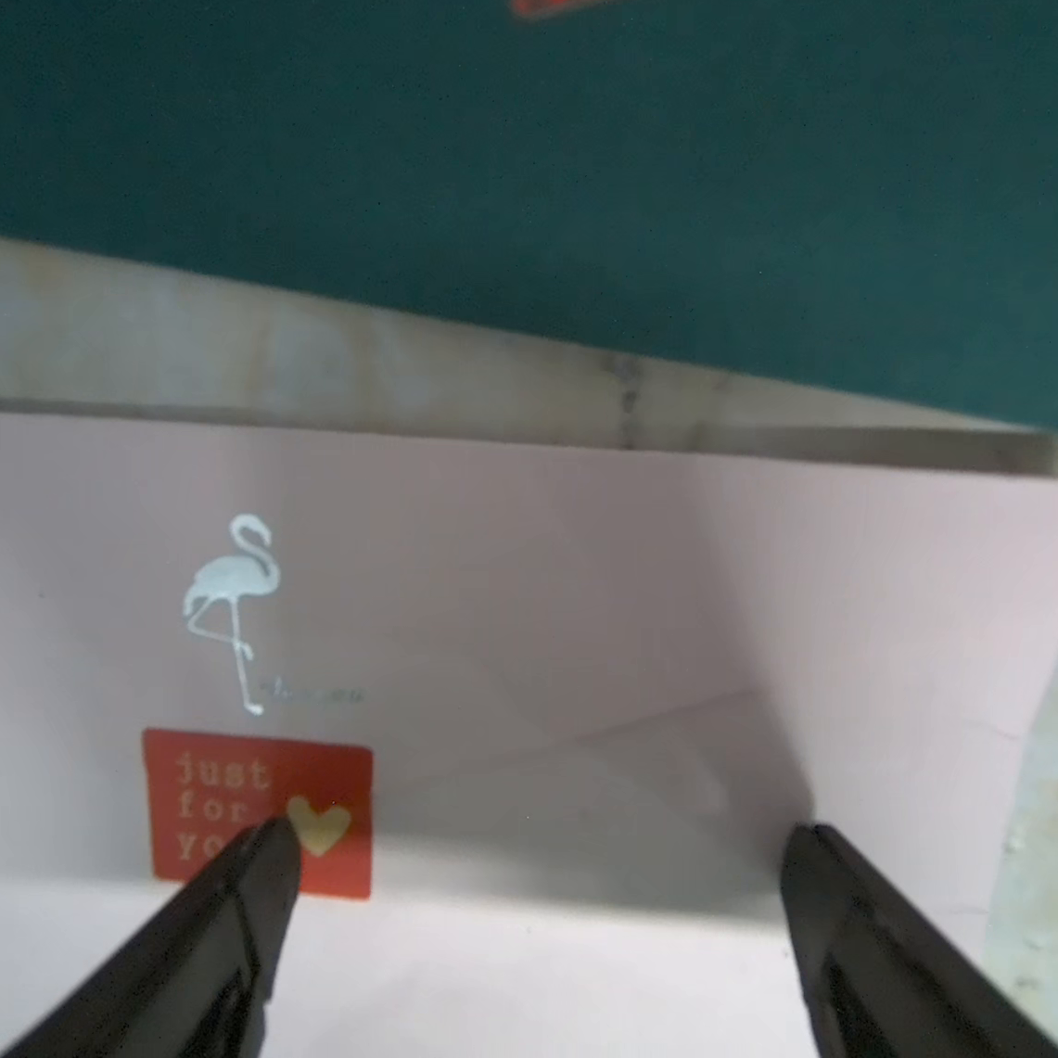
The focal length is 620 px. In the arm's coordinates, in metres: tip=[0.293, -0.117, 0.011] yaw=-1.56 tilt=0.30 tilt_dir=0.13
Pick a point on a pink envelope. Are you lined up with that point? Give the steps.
Pink envelope: pixel (555, 620)
Where the gripper would land: (552, 854)
Offset right in the picture: about 0.000 m
Offset up in the picture: about 0.036 m
Picture right, in the arm's axes = (cos(yaw), sin(yaw)) = (cos(-1.56), sin(-1.56)) = (0.011, -1.000)
Picture up, in the arm's axes = (-sin(yaw), cos(yaw)) = (1.000, 0.011)
Move = offset right * picture right + offset up * picture up = 0.000 * (0.011, -1.000) + 0.036 * (1.000, 0.011) = (0.036, 0.000) m
Goal = tip + move = (0.293, -0.117) + (0.036, 0.000) = (0.329, -0.117) m
Length of the move = sqrt(0.036^2 + 0.000^2) = 0.036 m
Lined up (within 0.02 m)? 0.036 >= 0.02, so no
